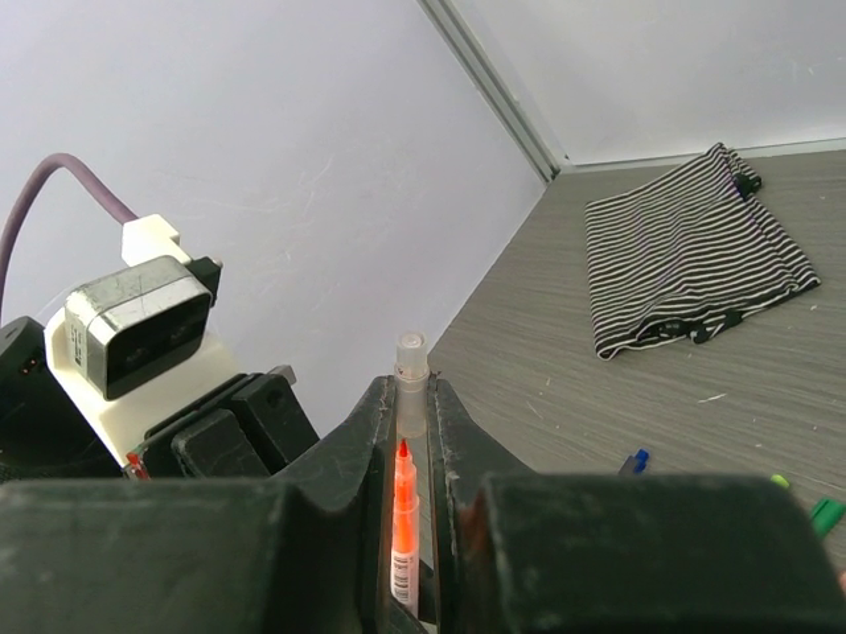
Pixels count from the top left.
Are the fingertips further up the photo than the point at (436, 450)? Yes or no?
yes
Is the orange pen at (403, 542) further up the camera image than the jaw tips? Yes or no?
no
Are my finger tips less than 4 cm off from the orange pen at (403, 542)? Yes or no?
no
